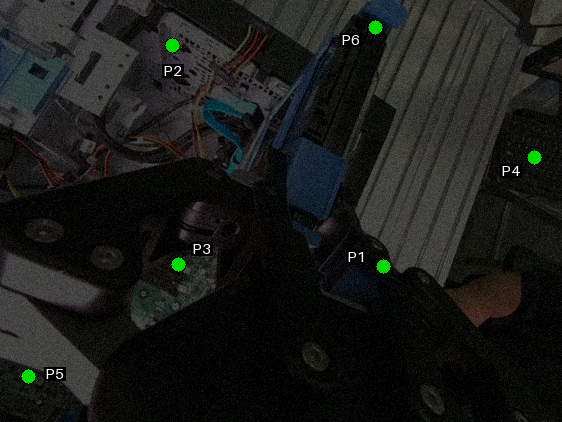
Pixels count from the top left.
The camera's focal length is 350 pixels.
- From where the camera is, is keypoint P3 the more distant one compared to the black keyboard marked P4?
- No
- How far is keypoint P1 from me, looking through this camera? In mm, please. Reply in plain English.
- Its depth is about 114 mm.
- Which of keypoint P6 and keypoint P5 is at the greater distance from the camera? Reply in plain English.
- Keypoint P5 is further.
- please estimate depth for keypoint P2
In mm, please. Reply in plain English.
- Maybe 324 mm.
